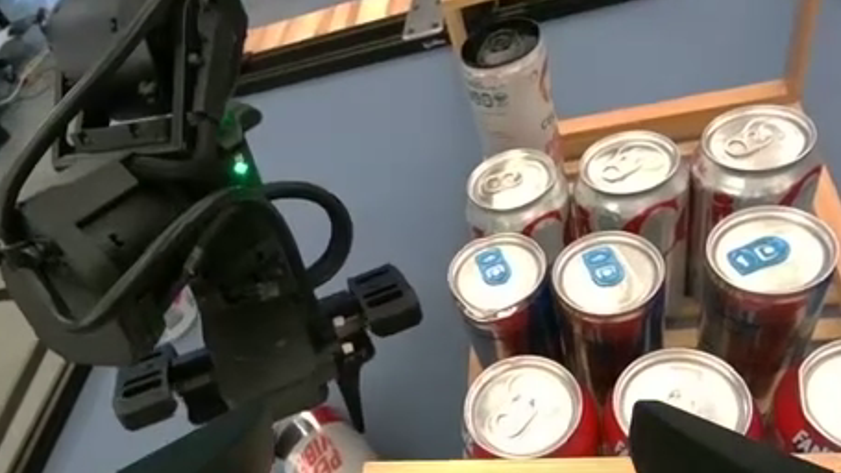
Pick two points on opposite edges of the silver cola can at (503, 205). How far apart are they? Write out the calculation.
Actual size ~ 5.9 cm
Opposite edges: (468, 205), (568, 205)
Size in the image = 568 - 468 = 100 px
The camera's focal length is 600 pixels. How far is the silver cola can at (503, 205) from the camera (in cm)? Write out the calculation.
Distance = focal length * actual size / size in the image = 600 * 5.9 / 100 = 35.4 cm
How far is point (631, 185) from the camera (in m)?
0.325
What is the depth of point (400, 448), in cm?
43.3
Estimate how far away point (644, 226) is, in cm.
33.1
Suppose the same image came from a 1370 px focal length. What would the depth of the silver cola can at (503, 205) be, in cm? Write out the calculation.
Distance = focal length * actual size / size in the image = 1370 * 5.9 / 100 = 80.8 cm
